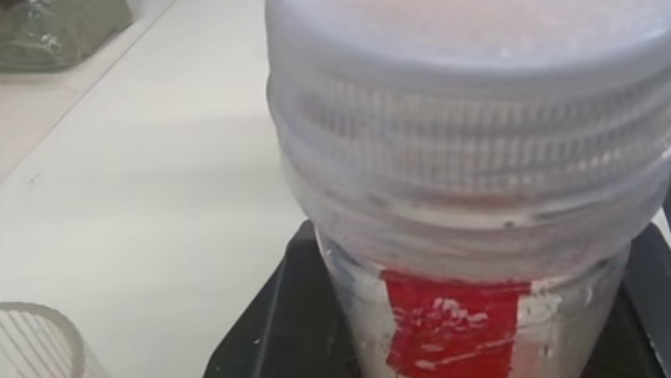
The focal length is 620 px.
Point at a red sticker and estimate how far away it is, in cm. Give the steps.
Location: (454, 338)
Endpoints: (397, 327), (513, 337)
Size in pixels = √((513 - 397)² + (337 - 327)²) = 116 px
Physical size ≈ 1.1 cm
Depth = focal length · physical size / size in pixels = 620 · 1.1 / 116 = 5.9 cm
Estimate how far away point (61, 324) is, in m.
0.16
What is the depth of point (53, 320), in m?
0.16
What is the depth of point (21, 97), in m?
0.46
